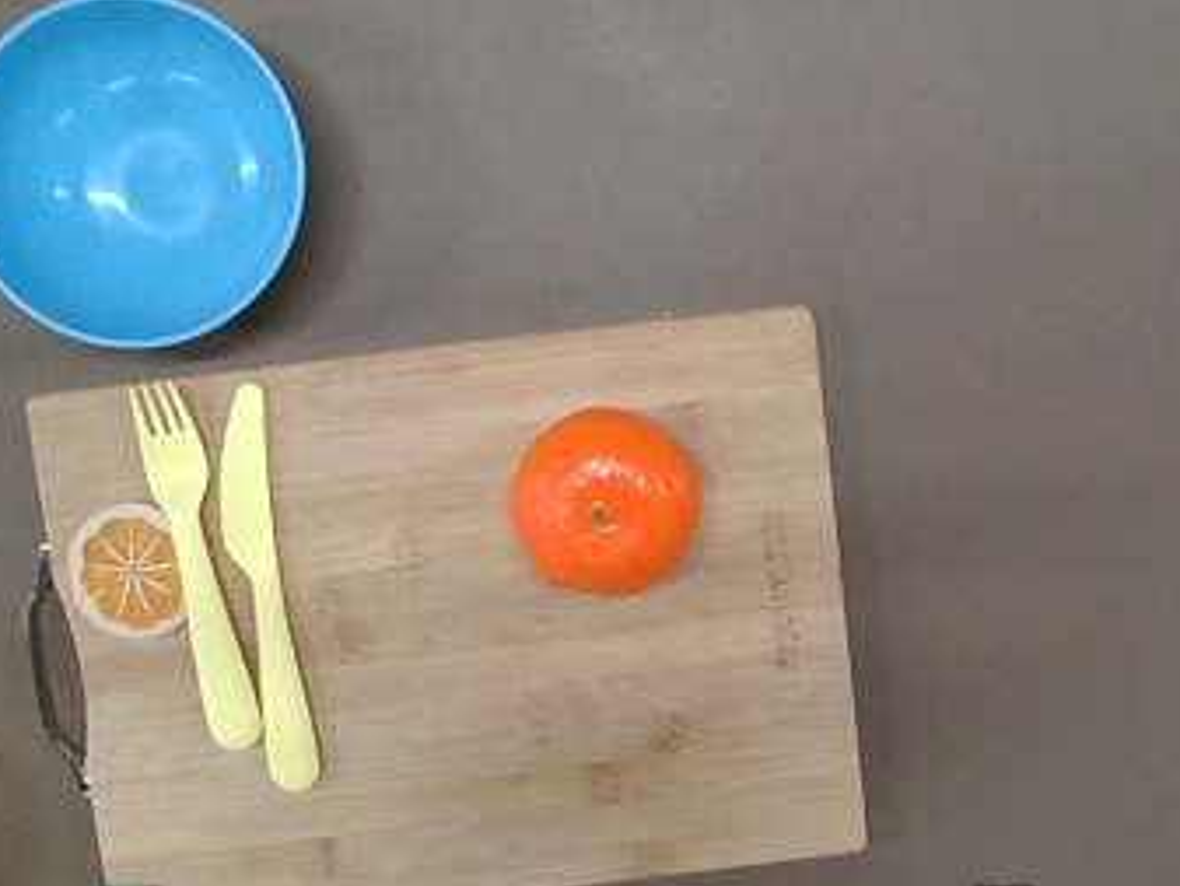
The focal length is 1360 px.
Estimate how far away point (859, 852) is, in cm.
60.1
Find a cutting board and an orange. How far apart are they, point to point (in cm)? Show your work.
Cutting board: at (526, 737), depth: about 57.9 cm
Orange: at (604, 495), depth: about 51.1 cm
Difference across the image: about 11.4 cm
Depth difference = 57.9 - 51.1 = 6.8 cm
Straight-line distance = sqrt(difference across the image^2 + depth difference^2) = sqrt(11.4^2 + 6.8^2) = 13.3 cm
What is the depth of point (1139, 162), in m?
0.58
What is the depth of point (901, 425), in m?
0.58
